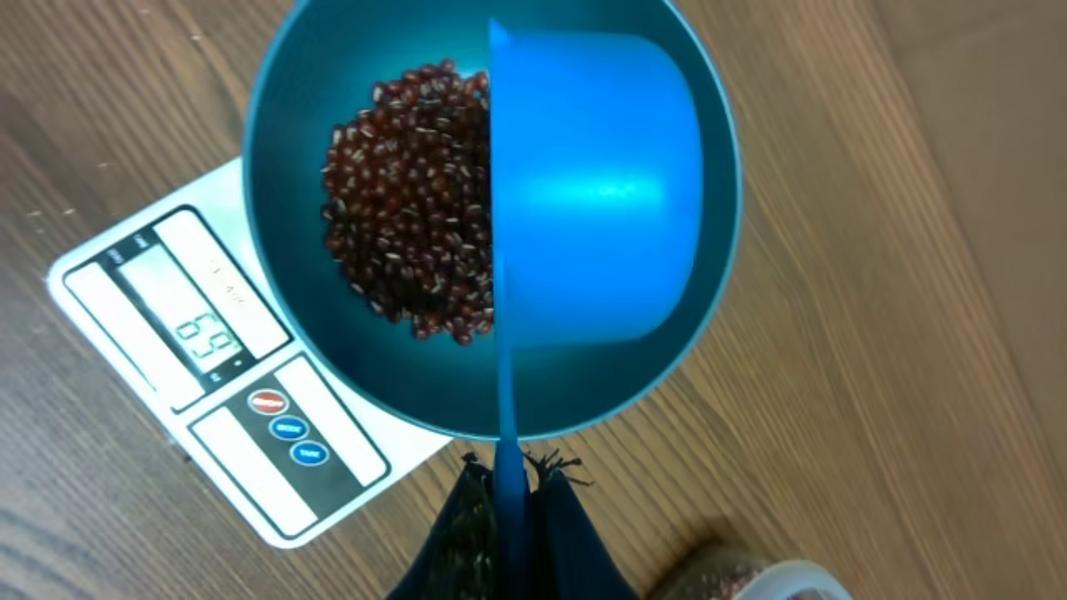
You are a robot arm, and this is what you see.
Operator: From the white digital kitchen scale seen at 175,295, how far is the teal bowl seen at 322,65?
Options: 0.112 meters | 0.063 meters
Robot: 0.112 meters
